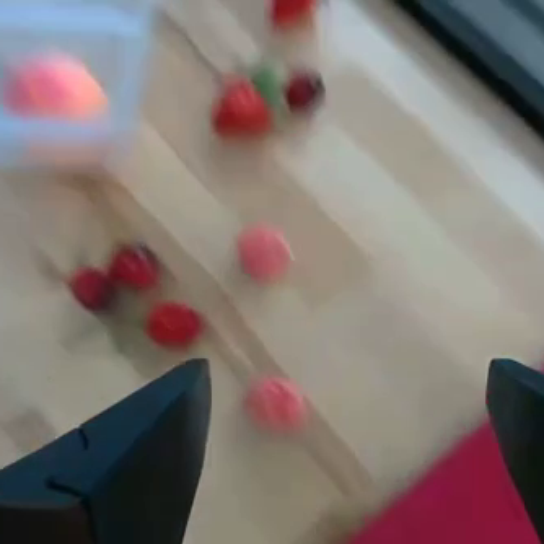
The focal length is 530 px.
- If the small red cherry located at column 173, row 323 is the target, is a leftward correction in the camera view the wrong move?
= no
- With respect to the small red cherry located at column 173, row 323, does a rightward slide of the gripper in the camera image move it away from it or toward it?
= away from it
